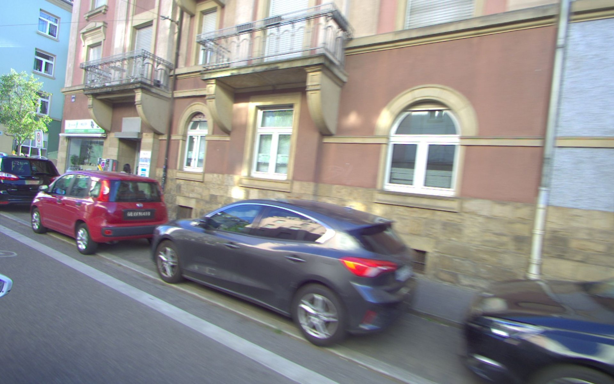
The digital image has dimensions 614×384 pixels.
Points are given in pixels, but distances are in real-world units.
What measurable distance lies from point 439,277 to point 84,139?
52.7 ft

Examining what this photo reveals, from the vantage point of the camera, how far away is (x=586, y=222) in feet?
17.2

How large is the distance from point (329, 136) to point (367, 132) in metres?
0.97

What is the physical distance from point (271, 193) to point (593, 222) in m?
6.52

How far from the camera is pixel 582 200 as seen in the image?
5.29 meters

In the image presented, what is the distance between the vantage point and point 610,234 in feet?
16.7

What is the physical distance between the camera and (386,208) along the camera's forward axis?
22.9 feet

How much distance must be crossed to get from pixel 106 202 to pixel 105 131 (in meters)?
8.84

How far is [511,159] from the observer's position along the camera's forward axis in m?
5.84

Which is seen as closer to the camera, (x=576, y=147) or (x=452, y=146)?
(x=576, y=147)

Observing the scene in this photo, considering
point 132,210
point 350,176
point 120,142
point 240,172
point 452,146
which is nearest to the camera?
point 132,210

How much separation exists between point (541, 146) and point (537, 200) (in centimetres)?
92

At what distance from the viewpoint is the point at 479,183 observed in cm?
609

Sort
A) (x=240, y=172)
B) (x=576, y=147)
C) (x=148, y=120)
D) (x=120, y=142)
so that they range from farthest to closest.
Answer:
(x=120, y=142) > (x=148, y=120) > (x=240, y=172) > (x=576, y=147)

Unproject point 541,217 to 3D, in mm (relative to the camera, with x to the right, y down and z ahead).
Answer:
(4121, 288, 5573)

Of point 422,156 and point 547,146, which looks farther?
point 422,156

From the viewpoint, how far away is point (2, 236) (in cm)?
656

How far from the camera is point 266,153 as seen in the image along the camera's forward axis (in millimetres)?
9129

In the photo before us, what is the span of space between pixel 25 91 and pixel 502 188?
3077 cm

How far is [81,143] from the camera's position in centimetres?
1608

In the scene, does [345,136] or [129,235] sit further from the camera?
[345,136]

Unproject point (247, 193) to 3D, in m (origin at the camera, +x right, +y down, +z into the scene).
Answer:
(-1.69, -0.20, 8.83)

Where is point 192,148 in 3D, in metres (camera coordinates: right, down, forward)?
(-4.19, -1.79, 11.41)
